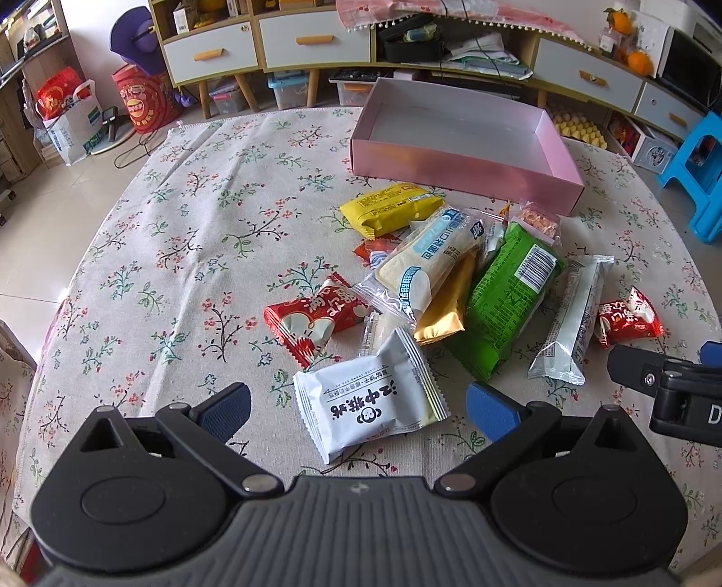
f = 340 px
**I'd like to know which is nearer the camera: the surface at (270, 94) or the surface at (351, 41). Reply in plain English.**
Of the surface at (270, 94) and the surface at (351, 41), the shallower in depth is the surface at (351, 41).

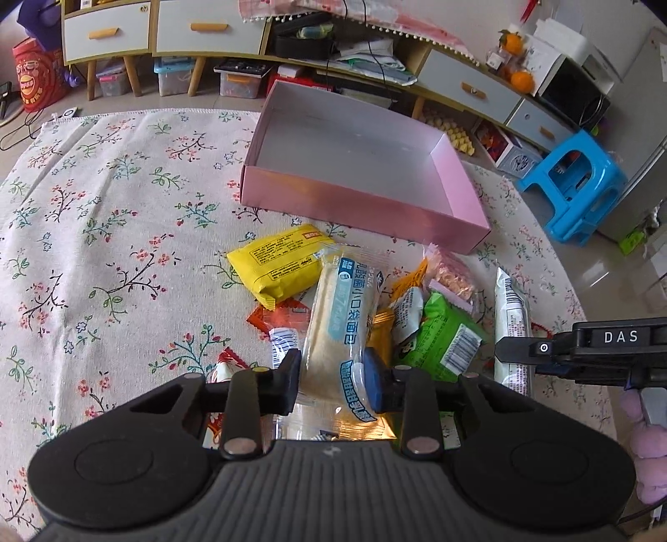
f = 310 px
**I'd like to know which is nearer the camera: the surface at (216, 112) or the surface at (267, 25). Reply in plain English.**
Of the surface at (216, 112) and the surface at (267, 25), the shallower in depth is the surface at (216, 112).

